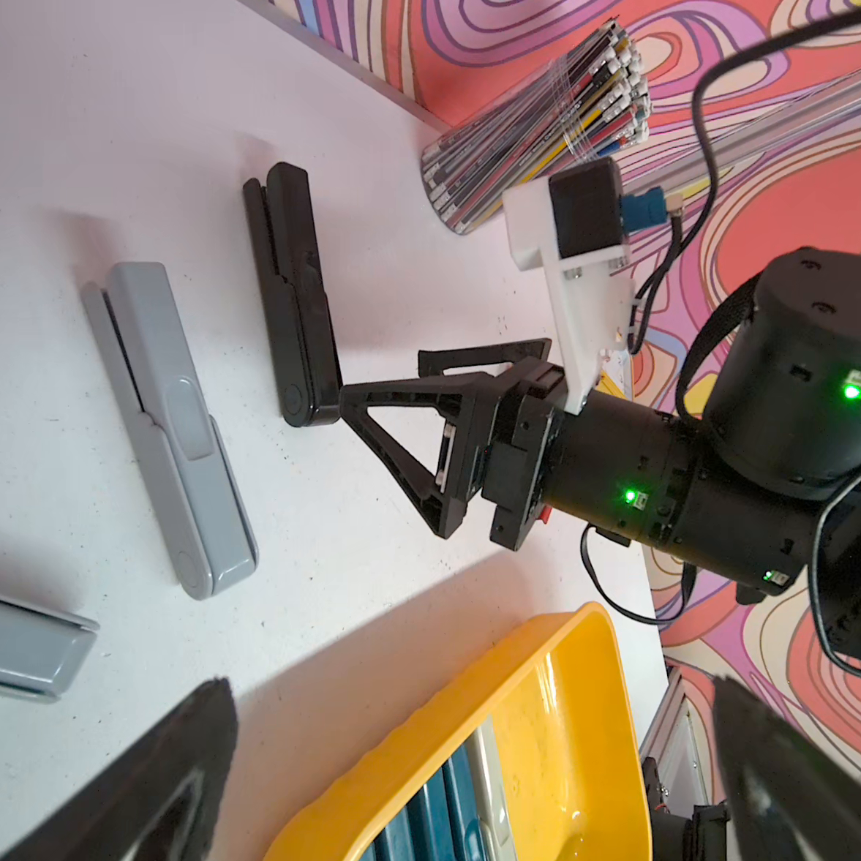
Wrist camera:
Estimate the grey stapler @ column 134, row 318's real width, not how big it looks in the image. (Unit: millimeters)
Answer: 35 mm
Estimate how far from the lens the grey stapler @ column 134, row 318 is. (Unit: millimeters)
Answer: 208 mm
